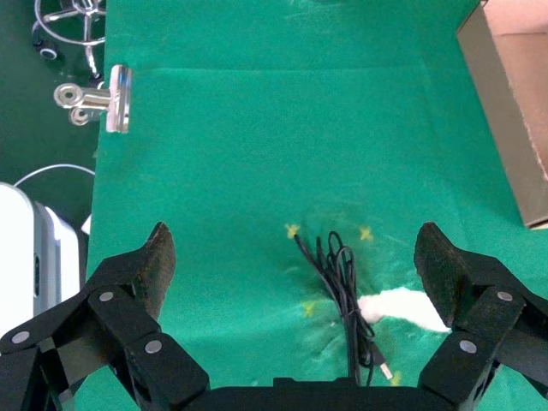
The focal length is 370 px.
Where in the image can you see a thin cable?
(342, 287)

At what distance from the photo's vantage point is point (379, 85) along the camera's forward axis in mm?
415

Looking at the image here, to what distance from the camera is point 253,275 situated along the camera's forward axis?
33.2 cm

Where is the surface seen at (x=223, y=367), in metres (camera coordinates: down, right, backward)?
(0.133, -0.041, -0.303)

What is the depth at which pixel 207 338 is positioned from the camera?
12.18 inches

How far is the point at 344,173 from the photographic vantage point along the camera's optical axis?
1.228 ft

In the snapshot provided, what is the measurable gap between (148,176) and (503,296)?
0.315 metres

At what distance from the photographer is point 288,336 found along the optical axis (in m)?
0.317

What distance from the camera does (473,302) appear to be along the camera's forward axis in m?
0.106

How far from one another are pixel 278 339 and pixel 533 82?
16.24 inches

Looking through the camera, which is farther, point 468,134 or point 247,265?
point 468,134

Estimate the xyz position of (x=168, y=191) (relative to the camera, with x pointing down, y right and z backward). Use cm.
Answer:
(-1.3, -10.0, -35.0)

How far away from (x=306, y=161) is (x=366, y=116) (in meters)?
0.087

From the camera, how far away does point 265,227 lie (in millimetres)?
347

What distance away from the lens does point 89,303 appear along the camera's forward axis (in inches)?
3.80

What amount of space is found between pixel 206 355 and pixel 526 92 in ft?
1.471

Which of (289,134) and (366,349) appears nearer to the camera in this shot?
(366,349)

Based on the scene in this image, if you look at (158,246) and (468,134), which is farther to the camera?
(468,134)
